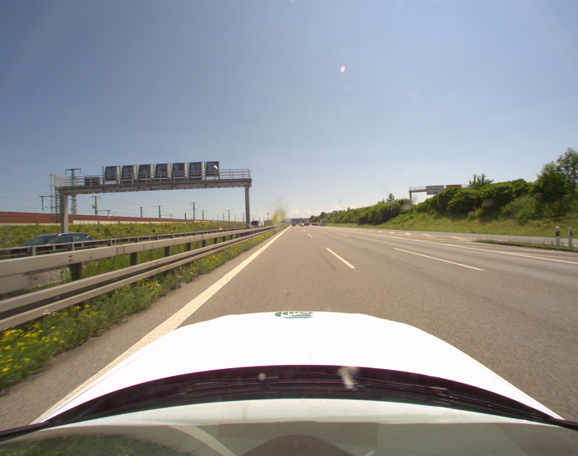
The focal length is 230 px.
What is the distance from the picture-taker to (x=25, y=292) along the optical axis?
2964 millimetres

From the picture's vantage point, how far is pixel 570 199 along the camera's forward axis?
23.4 meters

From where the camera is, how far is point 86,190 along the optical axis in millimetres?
25213

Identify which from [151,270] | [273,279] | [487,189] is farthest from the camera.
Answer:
[487,189]

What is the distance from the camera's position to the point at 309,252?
1174 centimetres

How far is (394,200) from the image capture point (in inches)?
2743

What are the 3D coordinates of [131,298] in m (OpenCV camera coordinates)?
(-2.73, 1.20, 4.11)

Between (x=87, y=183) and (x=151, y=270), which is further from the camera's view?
(x=87, y=183)

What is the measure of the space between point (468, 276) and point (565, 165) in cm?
3157

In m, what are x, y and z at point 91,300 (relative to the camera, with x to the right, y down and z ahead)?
(-3.29, 1.18, 3.96)

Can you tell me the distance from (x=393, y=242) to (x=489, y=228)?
21.3 m

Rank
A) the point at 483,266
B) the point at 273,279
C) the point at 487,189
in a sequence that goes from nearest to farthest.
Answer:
the point at 273,279
the point at 483,266
the point at 487,189

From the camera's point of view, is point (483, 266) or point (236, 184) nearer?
point (483, 266)

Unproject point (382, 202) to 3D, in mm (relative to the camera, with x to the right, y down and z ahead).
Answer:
(26865, -7103, 66855)

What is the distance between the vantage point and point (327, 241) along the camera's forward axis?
1808 cm

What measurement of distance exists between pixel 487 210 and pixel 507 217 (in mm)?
3867

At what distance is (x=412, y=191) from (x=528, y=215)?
148 feet

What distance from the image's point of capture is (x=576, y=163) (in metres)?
23.9

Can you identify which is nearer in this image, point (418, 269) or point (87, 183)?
point (418, 269)

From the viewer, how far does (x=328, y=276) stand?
6.45m

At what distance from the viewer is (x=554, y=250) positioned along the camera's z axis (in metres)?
10.8

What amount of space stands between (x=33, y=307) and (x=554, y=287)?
9067mm

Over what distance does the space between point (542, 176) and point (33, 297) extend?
131ft
